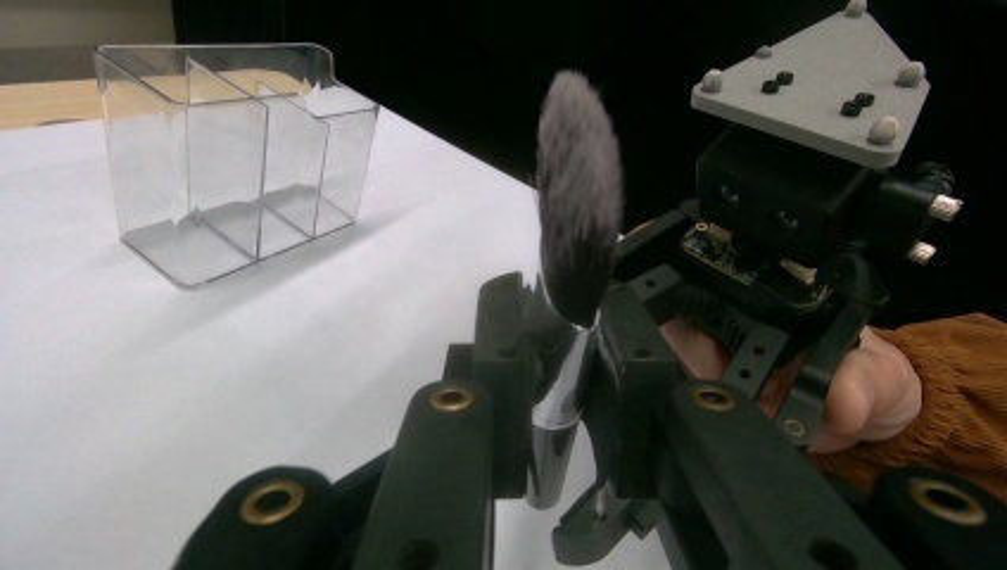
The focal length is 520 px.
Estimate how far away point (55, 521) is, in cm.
16.9
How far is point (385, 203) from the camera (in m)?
0.39
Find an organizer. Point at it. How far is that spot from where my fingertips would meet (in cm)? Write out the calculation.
Where the fingertips would meet: at (547, 319), depth: about 11.4 cm
Organizer: at (238, 131), depth: about 23.5 cm
Forward = object depth - fingertip depth = 23.5 - 11.4 = 12.1 cm
Right of the fingertips: about -13.1 cm
Down from the fingertips: about -7.8 cm
Total distance = sqrt(forward^2 + right^2 + down^2) = sqrt(12.1^2 + (-13.1)^2 + (-7.8)^2) = 19.5 cm
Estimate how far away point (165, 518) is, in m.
0.18
